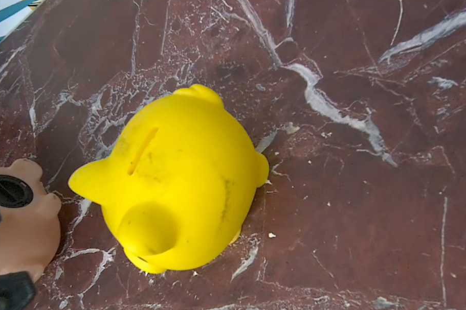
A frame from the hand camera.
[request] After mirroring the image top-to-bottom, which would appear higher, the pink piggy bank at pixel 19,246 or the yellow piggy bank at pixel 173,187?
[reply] the pink piggy bank
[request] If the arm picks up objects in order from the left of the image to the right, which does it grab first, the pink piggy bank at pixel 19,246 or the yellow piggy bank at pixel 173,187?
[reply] the pink piggy bank
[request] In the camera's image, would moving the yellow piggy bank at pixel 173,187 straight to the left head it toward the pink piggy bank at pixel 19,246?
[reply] yes
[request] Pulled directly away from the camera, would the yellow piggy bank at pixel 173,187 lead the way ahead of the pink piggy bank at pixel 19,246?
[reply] no
